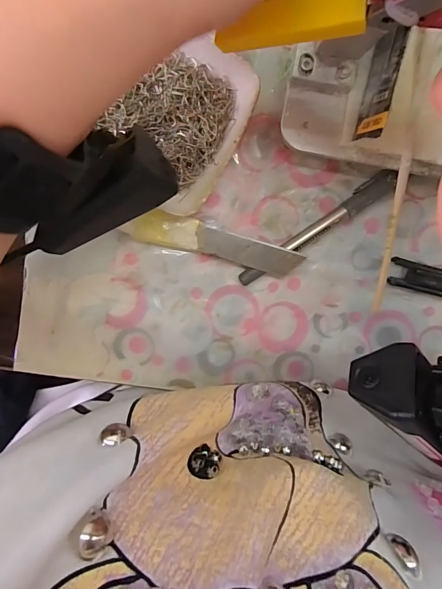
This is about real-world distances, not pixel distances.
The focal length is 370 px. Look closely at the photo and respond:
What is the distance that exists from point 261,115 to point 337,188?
0.067 metres

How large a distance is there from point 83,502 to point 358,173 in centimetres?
21.6

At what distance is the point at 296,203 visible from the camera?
23.1 cm

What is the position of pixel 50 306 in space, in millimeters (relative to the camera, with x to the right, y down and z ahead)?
(-112, 6, 242)

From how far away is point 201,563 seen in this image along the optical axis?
0.143m

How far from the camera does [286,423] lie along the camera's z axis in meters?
0.225

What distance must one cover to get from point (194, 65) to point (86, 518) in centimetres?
22.1

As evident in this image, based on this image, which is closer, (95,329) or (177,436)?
(177,436)

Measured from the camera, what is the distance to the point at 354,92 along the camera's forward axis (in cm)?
19.3

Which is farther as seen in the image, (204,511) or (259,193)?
(259,193)

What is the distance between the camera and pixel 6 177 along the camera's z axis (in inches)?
4.18

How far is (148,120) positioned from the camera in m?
0.203

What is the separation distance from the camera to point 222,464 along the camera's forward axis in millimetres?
187

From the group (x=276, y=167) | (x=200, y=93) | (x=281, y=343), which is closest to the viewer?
(x=200, y=93)

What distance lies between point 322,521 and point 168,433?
71 mm

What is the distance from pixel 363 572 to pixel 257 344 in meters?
0.128

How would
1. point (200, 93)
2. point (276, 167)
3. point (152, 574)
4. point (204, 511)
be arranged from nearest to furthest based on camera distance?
1. point (152, 574)
2. point (204, 511)
3. point (200, 93)
4. point (276, 167)

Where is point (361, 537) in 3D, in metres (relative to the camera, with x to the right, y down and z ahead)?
(0.053, 0.090, 0.154)

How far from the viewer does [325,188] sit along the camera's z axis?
22.9cm

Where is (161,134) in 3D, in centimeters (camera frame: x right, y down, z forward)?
(-3.5, -9.6, 20.6)

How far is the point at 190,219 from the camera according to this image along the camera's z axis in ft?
0.724
